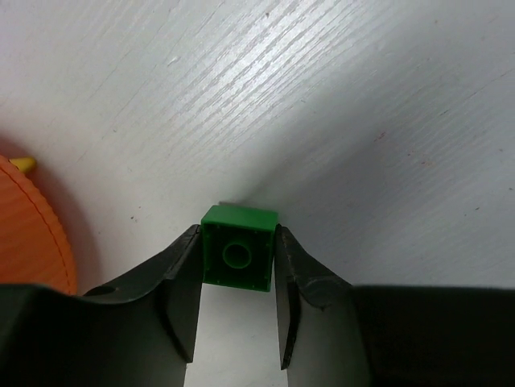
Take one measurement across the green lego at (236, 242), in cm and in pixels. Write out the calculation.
Actual size ≈ 3.7 cm
Edges: (232, 286), (241, 207)
Size in the image = √((241 - 232)² + (286 - 207)²) = 80 px
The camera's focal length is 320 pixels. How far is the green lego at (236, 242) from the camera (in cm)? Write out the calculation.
Distance from the camera = focal length × actual size / size in the image = 320 × 3.7 / 80 = 14.8 cm
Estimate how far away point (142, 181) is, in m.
0.161
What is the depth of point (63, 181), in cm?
17.0
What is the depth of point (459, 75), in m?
0.120
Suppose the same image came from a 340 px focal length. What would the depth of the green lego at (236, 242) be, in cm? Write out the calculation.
Distance from the camera = focal length × actual size / size in the image = 340 × 3.7 / 80 = 15.7 cm
